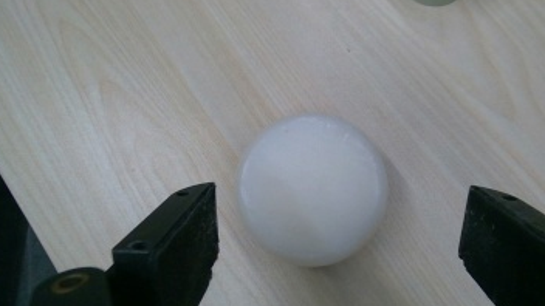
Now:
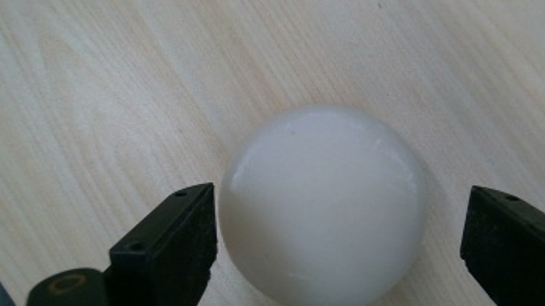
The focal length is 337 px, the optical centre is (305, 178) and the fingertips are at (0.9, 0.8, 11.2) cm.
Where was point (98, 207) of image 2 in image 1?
[136, 204]
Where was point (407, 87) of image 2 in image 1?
[373, 106]
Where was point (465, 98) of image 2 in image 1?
[416, 112]
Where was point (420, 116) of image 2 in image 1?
[383, 127]
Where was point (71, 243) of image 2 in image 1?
[114, 233]
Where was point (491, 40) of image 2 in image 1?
[432, 71]
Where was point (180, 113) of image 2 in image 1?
[202, 131]
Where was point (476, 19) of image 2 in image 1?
[419, 57]
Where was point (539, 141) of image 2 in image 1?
[476, 142]
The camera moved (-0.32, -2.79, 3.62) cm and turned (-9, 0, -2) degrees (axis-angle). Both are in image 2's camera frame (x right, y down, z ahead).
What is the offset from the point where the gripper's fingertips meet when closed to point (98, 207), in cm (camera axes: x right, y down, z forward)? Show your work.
Same point in image 1: (136, 204)
Lens distortion: small
With the camera's turn undone = (136, 204) rotated by (9, 0, 2) degrees = (136, 145)
Disparity in y = 145 - 207 = -62 px
Pixels from centre = 145 - 178 = -33 px
Depth = (focal length * move down - pixels from centre * move ahead) / disparity = (337 * (-2.79) - (-33) * 3.62) / (-62) = (-940.23 - (-119.46)) / (-62) = -820.77 / (-62) = 13.2 cm
Right of the camera = (x - centre x) * depth / focal length = (98 - 305) * 13.2 / 337 = -8.1 cm
Down from the camera = (y - centre y) * depth / focal length = (207 - 178) * 13.2 / 337 = 1.1 cm
Offset = (right, down, depth) - fingertips = (-8.1, 1.1, 13.2) - (0.9, 0.8, 11.2) = (-9.0, 0.3, 2.0) cm
Between the fingers? no
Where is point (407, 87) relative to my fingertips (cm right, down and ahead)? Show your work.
Same point in image 1: (373, 106)
Lens distortion: small
With the camera's turn undone = (373, 106) rotated by (9, 0, 2) degrees = (380, 51)
Disparity in y = 51 - 87 = -36 px
Pixels from centre = 51 - 178 = -127 px
Depth = (focal length * move down - pixels from centre * move ahead) / disparity = (337 * (-2.79) - (-127) * 3.62) / (-36) = (-940.23 - (-459.74)) / (-36) = -480.49 / (-36) = 13.3 cm
Right of the camera = (x - centre x) * depth / focal length = (407 - 305) * 13.3 / 337 = 4.0 cm
Down from the camera = (y - centre y) * depth / focal length = (87 - 178) * 13.3 / 337 = -3.6 cm
Offset = (right, down, depth) - fingertips = (4.0, -3.6, 13.3) - (0.9, 0.8, 11.2) = (3.1, -4.4, 2.1) cm
Between the fingers? no
